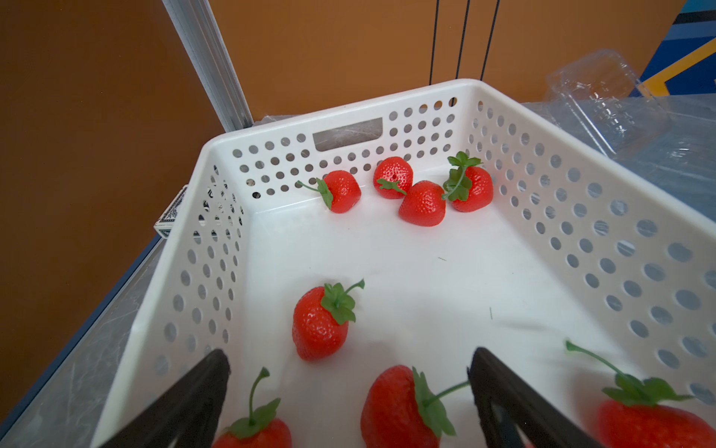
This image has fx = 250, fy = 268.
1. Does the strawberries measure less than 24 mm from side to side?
No
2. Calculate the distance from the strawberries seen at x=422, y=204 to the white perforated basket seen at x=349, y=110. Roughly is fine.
105 mm
